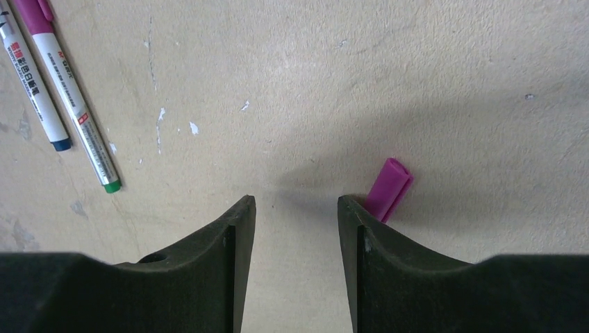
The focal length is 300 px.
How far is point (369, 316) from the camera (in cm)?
8.4
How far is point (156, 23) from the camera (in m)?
0.15
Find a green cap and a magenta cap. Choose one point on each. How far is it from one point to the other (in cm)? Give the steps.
Green cap: at (111, 187), depth ~ 19.9 cm
Magenta cap: at (393, 182), depth ~ 13.5 cm
Offset across the image ~ 16.9 cm
Depth offset = 19.9 - 13.5 = 6.4 cm
Straight-line distance = sqrt(offset across the image**2 + depth offset**2) = sqrt(16.9**2 + 6.4**2) = 18.1 cm
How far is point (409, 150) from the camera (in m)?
0.13
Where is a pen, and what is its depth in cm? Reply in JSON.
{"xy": [91, 141], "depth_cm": 18.7}
